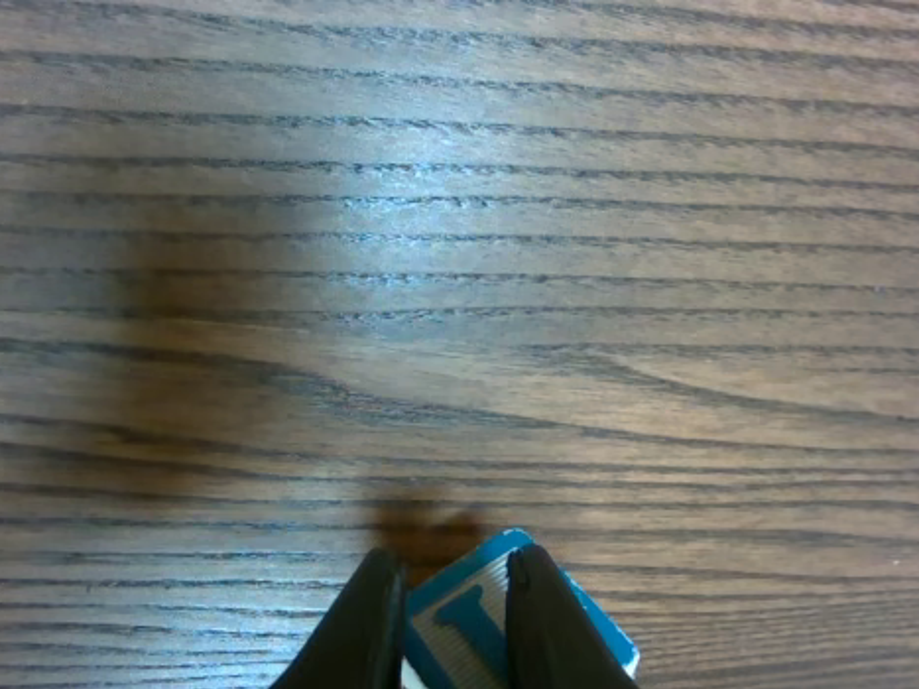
How far do the fingertips need to slide left or right to match up with the blue-bordered block? I need it in cm.
0.2 centimetres right
What vertical correction in the tool frame aligns the tool tip with the blue-bordered block? I need it in cm.
0.5 centimetres down
